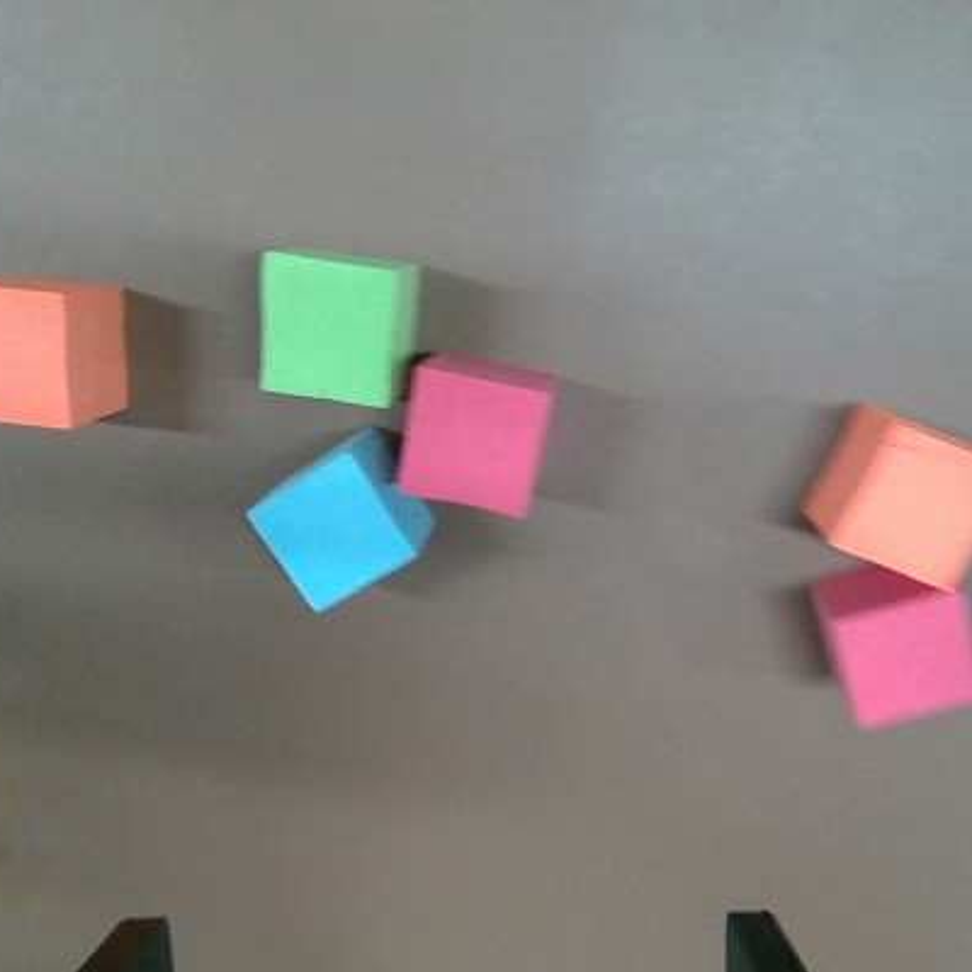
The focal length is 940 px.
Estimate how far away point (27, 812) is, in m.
0.593
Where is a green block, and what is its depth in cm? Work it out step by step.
Pixel: (338, 314)
Opposite edges: (328, 397), (344, 257)
Size in the image = sqrt((344 - 328)^2 + (397 - 257)^2) = 141 px
True size: about 6.1 cm
Depth = focal length * true size / size in the image = 940 * 6.1 / 141 = 40.7 cm
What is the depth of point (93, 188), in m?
0.456
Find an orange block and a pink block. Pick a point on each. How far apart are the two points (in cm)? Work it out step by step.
Orange block: at (35, 346), depth: about 42.1 cm
Pink block: at (900, 637), depth: about 44.2 cm
Difference across the image: about 42.0 cm
Depth difference = 44.2 - 42.1 = 2.1 cm
Straight-line distance = sqrt(difference across the image^2 + depth difference^2) = sqrt(42.0^2 + 2.1^2) = 42.1 cm
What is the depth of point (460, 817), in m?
0.565
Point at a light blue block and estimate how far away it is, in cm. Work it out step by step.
Pixel: (338, 523)
Opposite edges: (281, 563), (398, 488)
Size in the image = sqrt((398 - 281)^2 + (563 - 488)^2) = 139 px
True size: about 6.7 cm
Depth = focal length * true size / size in the image = 940 * 6.7 / 139 = 45.3 cm
